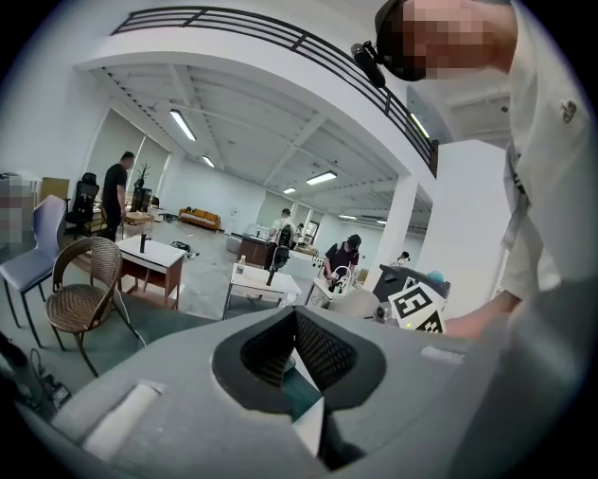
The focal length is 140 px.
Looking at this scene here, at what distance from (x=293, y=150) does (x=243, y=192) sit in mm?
3031

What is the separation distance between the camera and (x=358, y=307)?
3.455 feet

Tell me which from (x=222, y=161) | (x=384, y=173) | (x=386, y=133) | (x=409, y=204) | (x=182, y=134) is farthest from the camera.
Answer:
(x=222, y=161)

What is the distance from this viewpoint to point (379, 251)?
1.907m

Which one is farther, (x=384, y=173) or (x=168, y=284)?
(x=384, y=173)

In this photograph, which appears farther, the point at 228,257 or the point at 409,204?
the point at 228,257

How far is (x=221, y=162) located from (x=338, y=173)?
387.0cm

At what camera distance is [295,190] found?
4595mm

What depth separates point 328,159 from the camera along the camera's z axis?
2653 mm

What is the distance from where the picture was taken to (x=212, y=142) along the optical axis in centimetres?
299.6

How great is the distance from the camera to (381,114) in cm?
129.7

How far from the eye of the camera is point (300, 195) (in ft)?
15.419

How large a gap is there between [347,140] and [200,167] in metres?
4.939

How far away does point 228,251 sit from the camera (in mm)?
4003

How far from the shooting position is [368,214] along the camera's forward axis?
4.431 m

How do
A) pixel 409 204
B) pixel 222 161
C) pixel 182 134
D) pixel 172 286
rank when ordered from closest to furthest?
pixel 172 286, pixel 409 204, pixel 182 134, pixel 222 161

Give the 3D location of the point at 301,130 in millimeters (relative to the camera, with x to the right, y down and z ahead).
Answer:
(44, -1766, 1966)

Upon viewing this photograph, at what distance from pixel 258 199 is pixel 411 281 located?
4.843m

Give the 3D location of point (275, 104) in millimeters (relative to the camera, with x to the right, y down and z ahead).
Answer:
(-313, -1867, 1512)

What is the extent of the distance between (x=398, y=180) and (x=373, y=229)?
11.292 ft

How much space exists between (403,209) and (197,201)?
19.022 ft

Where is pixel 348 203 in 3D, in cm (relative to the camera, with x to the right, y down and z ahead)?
(162.6, -119.0, 445.3)

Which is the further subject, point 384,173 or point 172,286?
point 384,173
